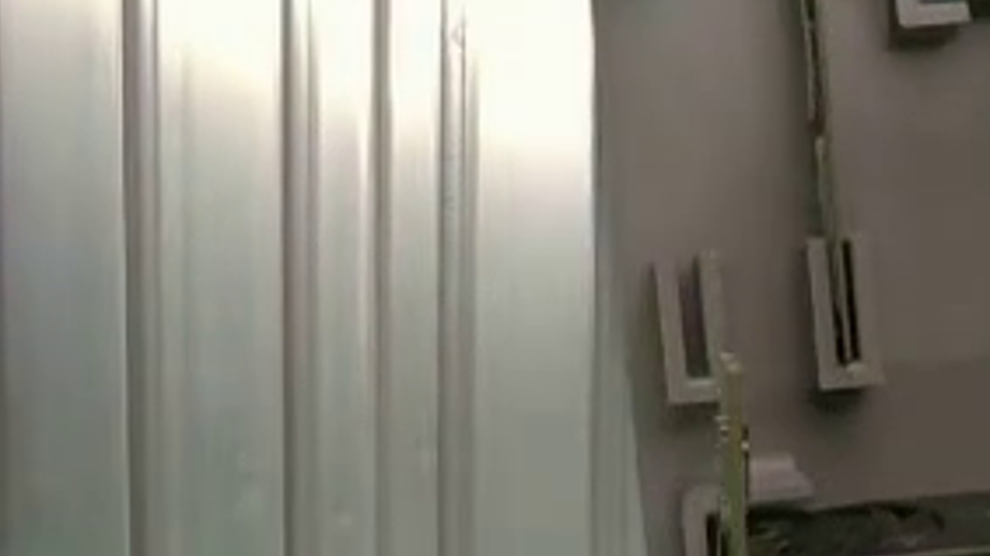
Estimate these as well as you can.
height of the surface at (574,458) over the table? Approx. 0.0 cm
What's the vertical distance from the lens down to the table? Approx. 35.8 cm
